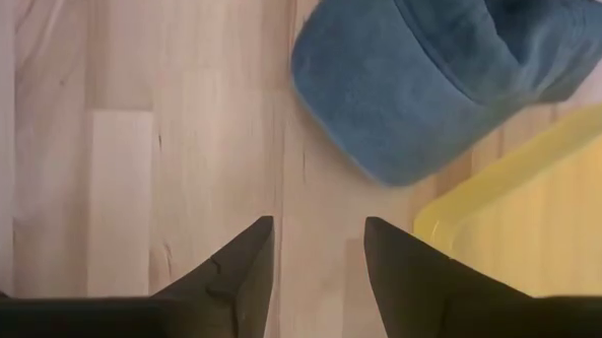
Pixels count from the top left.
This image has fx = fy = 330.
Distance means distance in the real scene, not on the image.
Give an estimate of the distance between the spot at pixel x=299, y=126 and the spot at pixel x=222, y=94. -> Around 5.9 cm, point to point.
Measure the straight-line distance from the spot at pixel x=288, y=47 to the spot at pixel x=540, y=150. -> Somewhere around 20.4 cm.
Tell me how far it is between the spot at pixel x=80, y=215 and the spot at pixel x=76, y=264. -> roughly 3.5 cm
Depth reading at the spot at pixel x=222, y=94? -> 23.1 cm from the camera.
